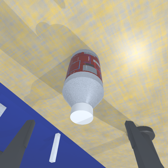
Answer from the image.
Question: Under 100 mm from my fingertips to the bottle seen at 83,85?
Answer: yes

